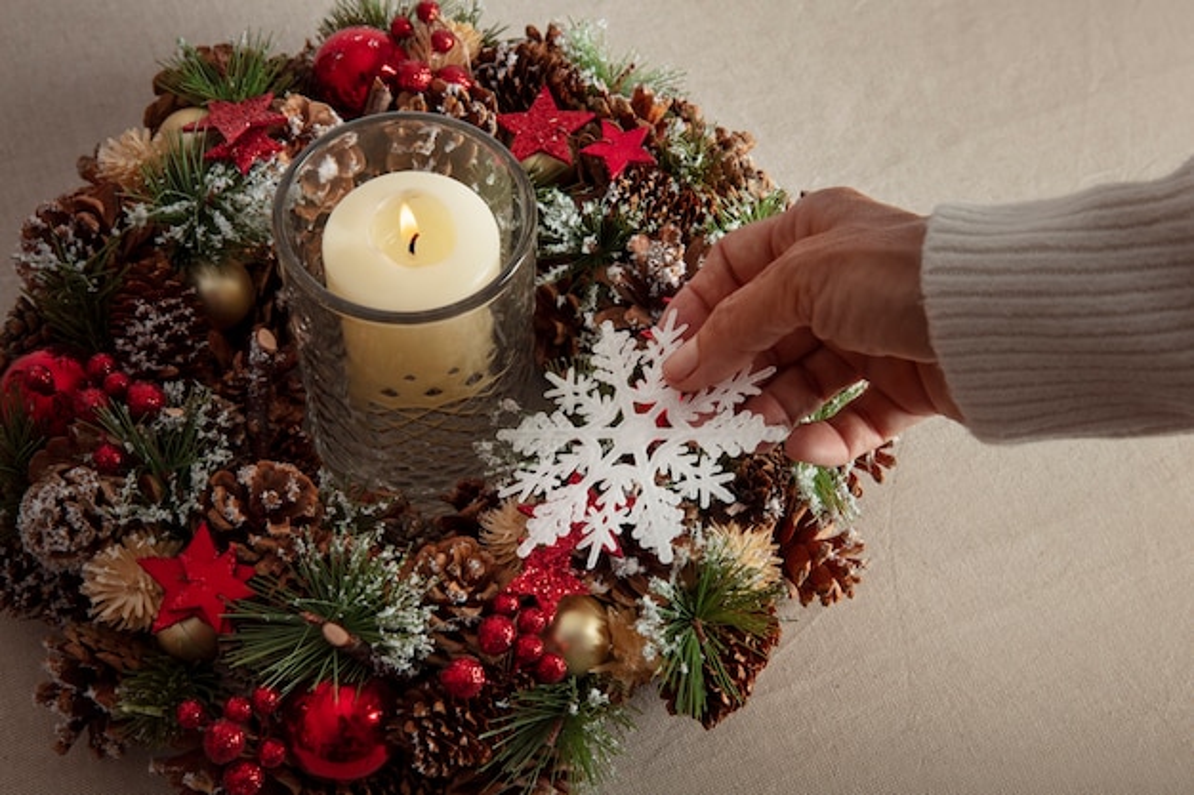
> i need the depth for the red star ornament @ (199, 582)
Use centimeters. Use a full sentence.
From where the picture was taken, the red star ornament @ (199, 582) is about 78.4 centimeters away.
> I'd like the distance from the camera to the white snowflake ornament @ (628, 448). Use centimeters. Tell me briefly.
The white snowflake ornament @ (628, 448) sits 78.2 centimeters from the camera.
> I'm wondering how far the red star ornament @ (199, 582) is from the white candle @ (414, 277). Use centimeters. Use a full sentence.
The distance of the white candle @ (414, 277) from the red star ornament @ (199, 582) is about 15.1 centimeters.
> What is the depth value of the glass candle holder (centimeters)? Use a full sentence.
By my estimate, the glass candle holder is 74.4 centimeters from the camera.
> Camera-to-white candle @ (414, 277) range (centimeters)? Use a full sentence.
The white candle @ (414, 277) lies at roughly 75.6 centimeters from the camera.
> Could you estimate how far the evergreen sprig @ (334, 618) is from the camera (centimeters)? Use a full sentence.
From where the picture was taken, the evergreen sprig @ (334, 618) is about 77.0 centimeters away.
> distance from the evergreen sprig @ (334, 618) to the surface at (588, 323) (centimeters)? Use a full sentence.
As the crow flies, the evergreen sprig @ (334, 618) to the surface at (588, 323) is 17.5 centimeters.
